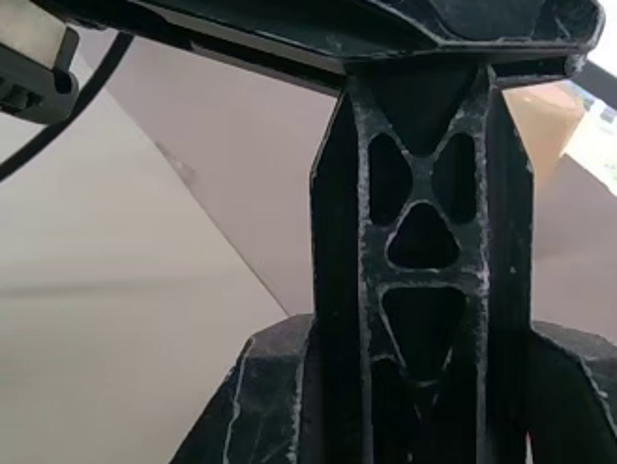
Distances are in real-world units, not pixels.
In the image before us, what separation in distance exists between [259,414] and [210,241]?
0.314 m

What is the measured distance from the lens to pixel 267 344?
0.081m

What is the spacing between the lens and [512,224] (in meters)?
0.085

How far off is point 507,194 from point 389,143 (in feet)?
0.051

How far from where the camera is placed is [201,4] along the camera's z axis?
81mm

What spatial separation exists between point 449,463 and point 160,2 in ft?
0.197

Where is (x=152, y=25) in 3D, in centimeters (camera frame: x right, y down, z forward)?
(-1.8, -2.4, 8.8)

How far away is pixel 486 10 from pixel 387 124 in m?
0.017

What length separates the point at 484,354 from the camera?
8.1cm

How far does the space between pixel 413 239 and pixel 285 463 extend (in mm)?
31

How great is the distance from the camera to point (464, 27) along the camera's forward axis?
0.271 ft

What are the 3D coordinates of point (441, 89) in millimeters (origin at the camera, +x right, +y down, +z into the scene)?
(15, -16, 84)

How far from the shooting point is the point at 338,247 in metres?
0.085

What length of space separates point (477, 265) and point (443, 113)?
0.058ft

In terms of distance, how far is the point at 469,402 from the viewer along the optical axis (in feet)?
0.266

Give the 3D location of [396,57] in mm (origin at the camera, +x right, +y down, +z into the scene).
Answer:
(10, -20, 83)

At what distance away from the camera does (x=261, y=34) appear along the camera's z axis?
8.2 centimetres

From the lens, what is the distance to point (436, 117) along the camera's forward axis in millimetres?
83
